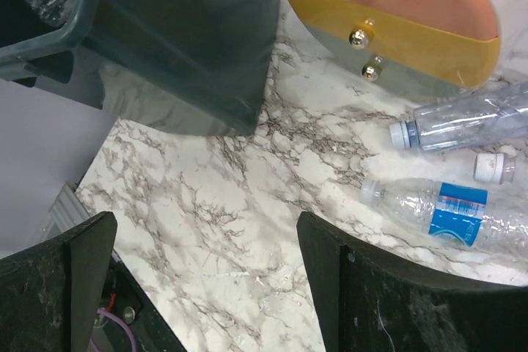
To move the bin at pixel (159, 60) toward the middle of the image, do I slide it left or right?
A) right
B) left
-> A
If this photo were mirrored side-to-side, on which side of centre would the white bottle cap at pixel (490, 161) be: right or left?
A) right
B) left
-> B
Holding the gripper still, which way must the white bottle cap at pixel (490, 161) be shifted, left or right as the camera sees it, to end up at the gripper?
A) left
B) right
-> A
